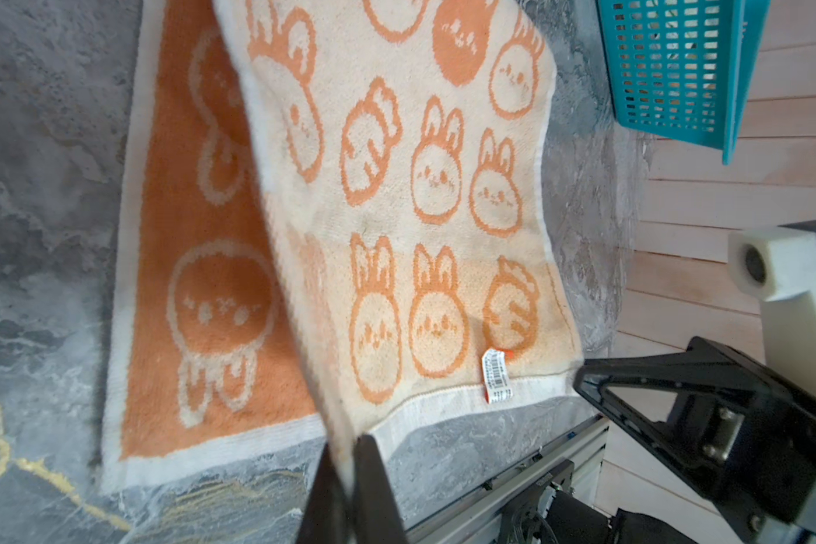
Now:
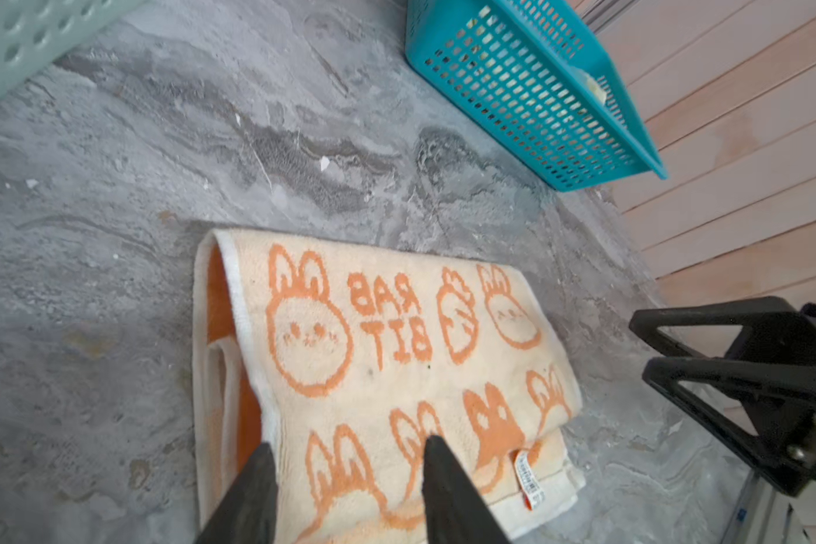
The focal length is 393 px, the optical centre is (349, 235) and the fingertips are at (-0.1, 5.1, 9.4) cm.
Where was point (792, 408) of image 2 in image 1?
[702, 403]
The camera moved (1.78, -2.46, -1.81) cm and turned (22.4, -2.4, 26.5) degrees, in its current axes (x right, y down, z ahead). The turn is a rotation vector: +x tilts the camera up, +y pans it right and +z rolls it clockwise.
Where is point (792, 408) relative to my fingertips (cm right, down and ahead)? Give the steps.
Same point in image 1: (702, 403)
Lens distortion: small, but non-square pixels can throw off triangulation
Depth ≈ 19.5 cm
Right of the camera ≈ 22.2 cm
Down from the camera ≈ 8.0 cm
From the fingertips = (right, down, depth) - fingertips = (22.2, 8.0, 19.5) - (-0.1, 5.1, 9.4) = (22.3, 2.9, 10.1) cm
Between the fingers? no
